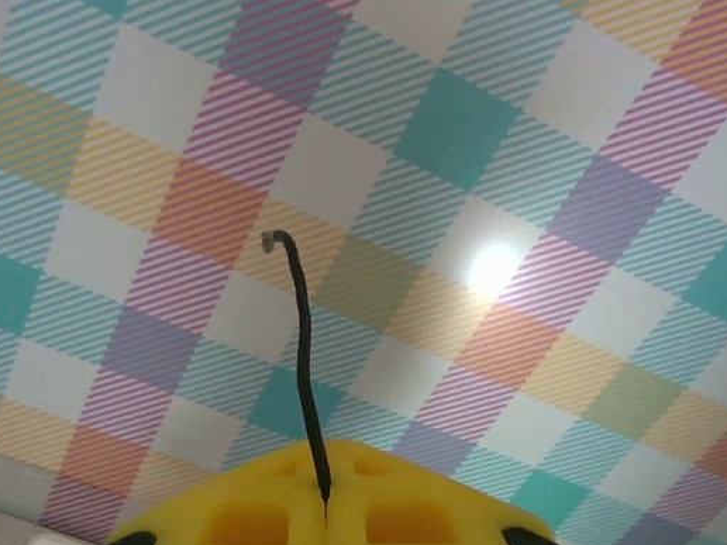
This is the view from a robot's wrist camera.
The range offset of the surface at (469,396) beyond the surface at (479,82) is 0.147 metres.
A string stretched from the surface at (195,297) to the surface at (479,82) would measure 0.348 metres.
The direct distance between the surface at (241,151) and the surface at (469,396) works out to 0.374 metres.
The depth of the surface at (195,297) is 0.567 metres.
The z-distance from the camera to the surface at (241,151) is 0.508 metres.
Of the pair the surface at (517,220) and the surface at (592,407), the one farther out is the surface at (592,407).
